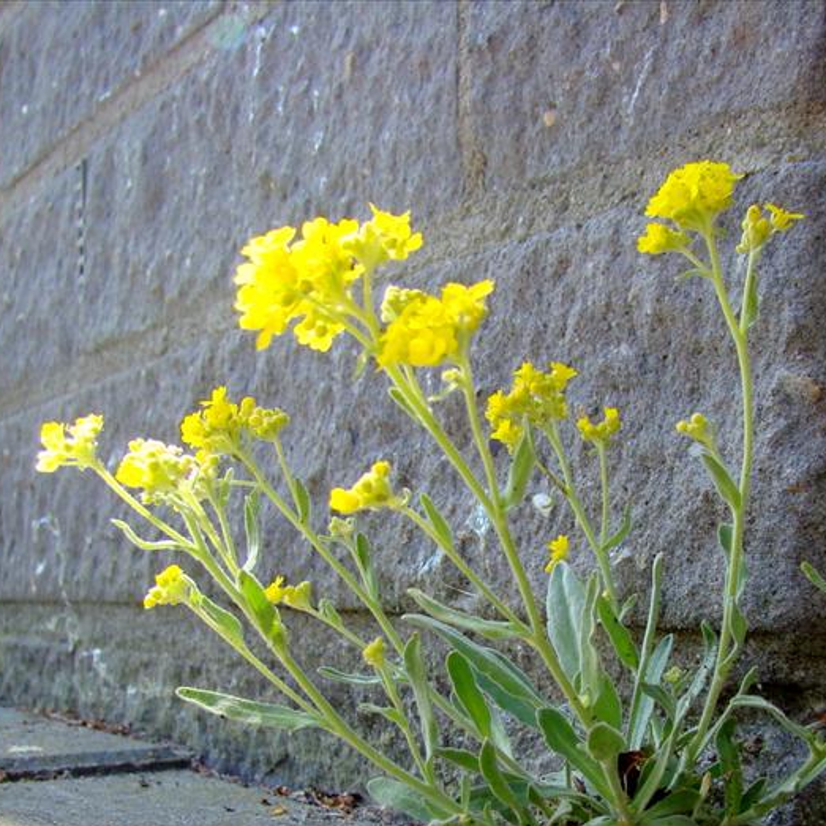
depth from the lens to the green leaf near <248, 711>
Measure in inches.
It's about 22.6 inches away.
